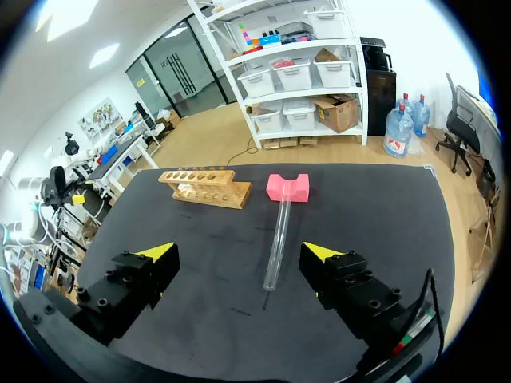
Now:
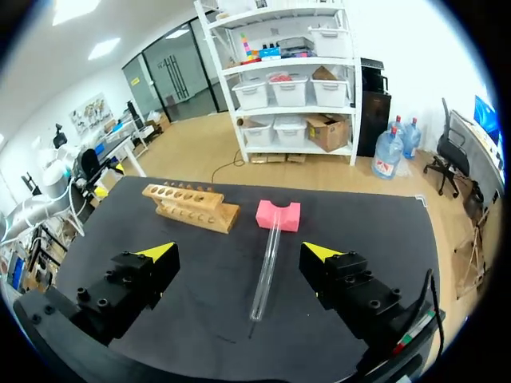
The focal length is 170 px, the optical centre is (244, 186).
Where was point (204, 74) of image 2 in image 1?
[208, 68]
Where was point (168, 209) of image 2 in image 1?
[184, 193]
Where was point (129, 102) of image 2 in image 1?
[137, 103]
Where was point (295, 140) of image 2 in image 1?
[306, 123]
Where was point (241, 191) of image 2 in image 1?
[252, 170]
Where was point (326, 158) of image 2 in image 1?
[338, 139]
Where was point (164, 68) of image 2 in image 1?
[168, 66]
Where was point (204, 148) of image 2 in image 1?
[217, 139]
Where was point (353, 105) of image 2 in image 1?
[359, 85]
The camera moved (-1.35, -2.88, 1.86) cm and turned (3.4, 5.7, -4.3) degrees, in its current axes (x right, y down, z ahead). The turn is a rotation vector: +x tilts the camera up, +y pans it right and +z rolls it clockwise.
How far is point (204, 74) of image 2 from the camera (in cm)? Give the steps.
In image 1: (208, 68)
Lens distortion: too large to triangulate
Depth by eye ≈ 287.9 cm
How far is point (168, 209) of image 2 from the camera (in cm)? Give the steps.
In image 1: (184, 193)
Lens distortion: too large to triangulate
Depth by eye ≈ 42.1 cm
